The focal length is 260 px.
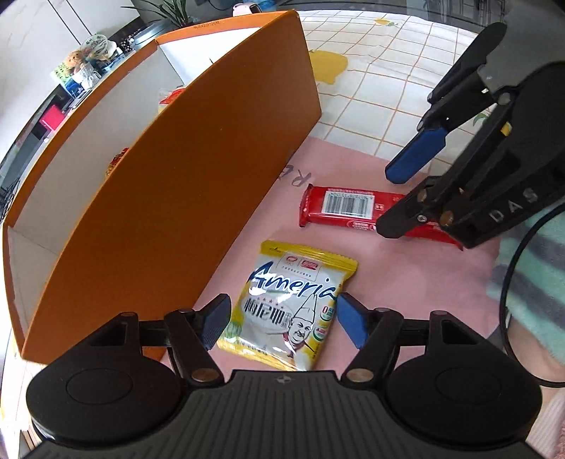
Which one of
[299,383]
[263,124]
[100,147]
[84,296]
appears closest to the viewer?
[299,383]

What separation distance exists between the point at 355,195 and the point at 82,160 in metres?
0.306

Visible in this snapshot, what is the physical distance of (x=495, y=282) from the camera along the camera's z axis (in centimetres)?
12.7

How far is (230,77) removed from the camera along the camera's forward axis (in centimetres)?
13.1

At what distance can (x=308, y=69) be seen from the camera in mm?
182

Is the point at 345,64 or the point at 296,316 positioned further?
the point at 345,64

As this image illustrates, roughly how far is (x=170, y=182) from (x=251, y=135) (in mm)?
65

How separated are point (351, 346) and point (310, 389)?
0.097 m

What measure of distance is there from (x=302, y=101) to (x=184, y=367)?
0.202m

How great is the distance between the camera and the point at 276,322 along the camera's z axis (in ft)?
0.481

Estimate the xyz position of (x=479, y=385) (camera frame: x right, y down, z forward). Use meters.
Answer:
(0.050, 0.038, 0.045)

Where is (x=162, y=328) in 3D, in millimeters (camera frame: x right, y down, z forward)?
(-46, 35, 88)

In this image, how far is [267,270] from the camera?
0.528 ft

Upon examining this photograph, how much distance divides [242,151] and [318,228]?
74 millimetres

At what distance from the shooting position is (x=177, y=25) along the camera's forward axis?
131.8 centimetres

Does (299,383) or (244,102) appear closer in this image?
(299,383)

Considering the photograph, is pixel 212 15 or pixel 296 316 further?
pixel 212 15

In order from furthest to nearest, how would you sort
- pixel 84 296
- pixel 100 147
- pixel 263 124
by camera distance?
1. pixel 100 147
2. pixel 263 124
3. pixel 84 296

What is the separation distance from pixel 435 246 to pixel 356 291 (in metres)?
0.061

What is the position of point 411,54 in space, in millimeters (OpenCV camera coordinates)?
(165, -236, 252)

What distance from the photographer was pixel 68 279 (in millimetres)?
105

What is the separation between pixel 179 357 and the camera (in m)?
0.067

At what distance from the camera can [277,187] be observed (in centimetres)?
20.7
